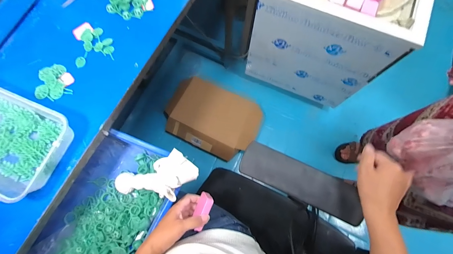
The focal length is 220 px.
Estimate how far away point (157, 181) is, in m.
0.471
